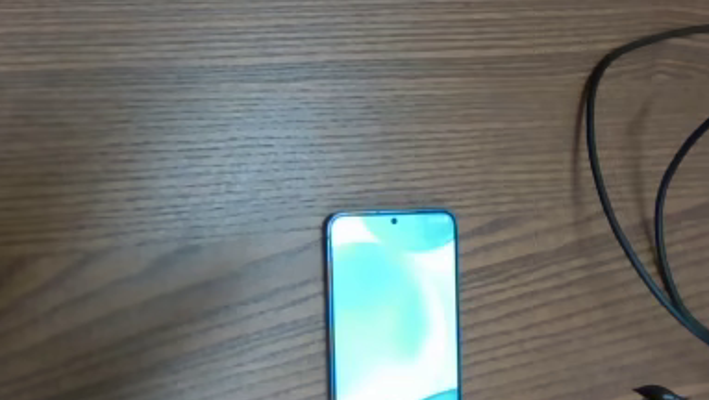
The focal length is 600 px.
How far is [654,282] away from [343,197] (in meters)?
0.22

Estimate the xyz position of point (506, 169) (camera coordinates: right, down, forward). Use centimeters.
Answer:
(8.8, -1.8, 36.6)

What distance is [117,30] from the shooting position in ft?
0.97

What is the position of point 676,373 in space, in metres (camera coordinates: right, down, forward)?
(0.208, 0.113, 0.404)

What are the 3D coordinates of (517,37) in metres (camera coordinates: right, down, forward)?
(0.095, -0.096, 0.371)

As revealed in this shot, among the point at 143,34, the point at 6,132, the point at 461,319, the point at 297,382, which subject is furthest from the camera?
the point at 461,319

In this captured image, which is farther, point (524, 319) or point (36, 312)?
point (524, 319)

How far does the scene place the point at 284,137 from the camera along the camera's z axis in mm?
322

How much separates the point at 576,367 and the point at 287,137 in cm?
22.7

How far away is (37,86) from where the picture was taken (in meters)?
0.28

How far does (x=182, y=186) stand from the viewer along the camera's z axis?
0.995ft

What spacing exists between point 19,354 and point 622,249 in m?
0.34

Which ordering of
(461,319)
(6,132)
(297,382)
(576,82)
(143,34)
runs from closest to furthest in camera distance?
(6,132), (143,34), (297,382), (461,319), (576,82)

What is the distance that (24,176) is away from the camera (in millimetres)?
278

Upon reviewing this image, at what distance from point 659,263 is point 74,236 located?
1.157 feet

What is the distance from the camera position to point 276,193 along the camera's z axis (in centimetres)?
32.0

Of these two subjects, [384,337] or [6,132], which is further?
[384,337]

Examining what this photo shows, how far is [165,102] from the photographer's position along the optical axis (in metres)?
0.30

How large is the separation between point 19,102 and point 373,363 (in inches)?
8.84

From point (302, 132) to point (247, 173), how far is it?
0.04 metres

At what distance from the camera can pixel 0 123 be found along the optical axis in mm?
275

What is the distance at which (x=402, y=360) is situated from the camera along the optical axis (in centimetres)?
33.2

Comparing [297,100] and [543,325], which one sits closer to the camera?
[297,100]
